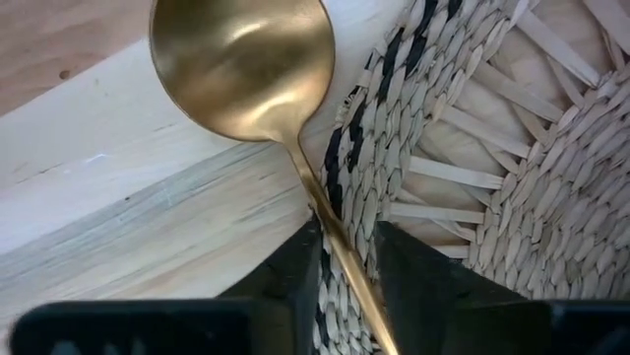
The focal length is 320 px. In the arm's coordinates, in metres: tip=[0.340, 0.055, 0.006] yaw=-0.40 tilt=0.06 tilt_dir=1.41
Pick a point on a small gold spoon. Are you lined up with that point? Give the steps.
Small gold spoon: at (241, 64)
Spot straight below the gripper: (347, 236)
Gap right in the image ≈ -0.035 m
Gap up in the image ≈ 0.056 m
Image right, in the arm's axes = (cos(yaw), sin(yaw)) = (cos(-0.40), sin(-0.40)) = (0.921, -0.389)
Image up, in the arm's axes = (-sin(yaw), cos(yaw)) = (0.389, 0.921)
Move = gap right · image right + gap up · image up = -0.035 · (0.921, -0.389) + 0.056 · (0.389, 0.921) = (-0.010, 0.065) m
New position = tip + move = (0.340, 0.055) + (-0.010, 0.065) = (0.330, 0.120) m
Length of the move = √((-0.010)² + 0.065²) = 0.066 m
Lined up (within 0.02 m)? 0.066 ≥ 0.02, so no
